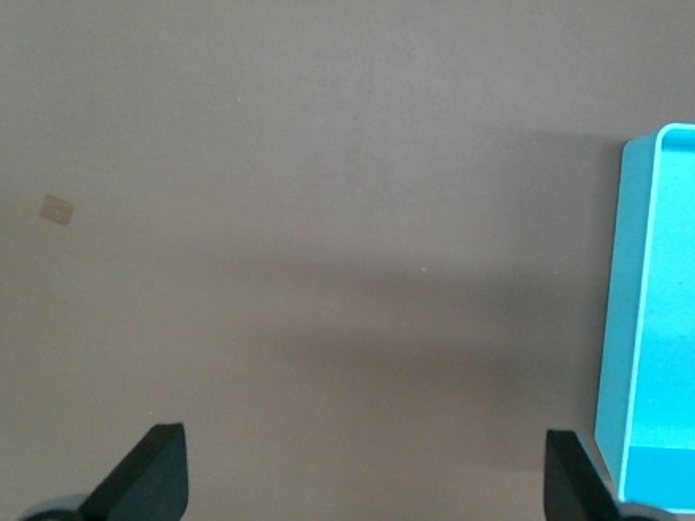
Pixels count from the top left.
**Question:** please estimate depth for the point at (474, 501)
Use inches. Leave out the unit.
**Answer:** 24

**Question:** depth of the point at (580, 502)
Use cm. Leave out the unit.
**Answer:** 11

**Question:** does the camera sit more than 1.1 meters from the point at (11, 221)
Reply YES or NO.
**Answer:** NO

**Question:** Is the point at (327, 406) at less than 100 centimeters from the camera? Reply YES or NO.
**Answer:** YES

